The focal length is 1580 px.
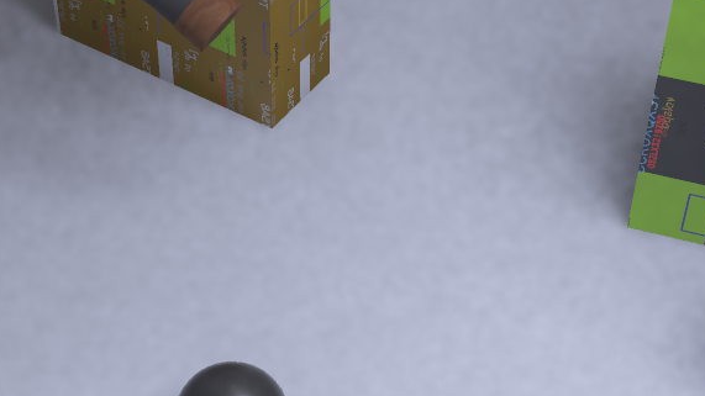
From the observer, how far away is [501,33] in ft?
3.072

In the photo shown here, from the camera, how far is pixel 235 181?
84.0 cm

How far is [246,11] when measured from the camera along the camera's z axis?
824mm

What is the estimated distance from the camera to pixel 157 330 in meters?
0.764

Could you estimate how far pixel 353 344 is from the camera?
760 mm

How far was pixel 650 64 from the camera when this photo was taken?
0.918 metres

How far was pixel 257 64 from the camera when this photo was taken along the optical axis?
2.771ft

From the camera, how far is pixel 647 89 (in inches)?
35.52
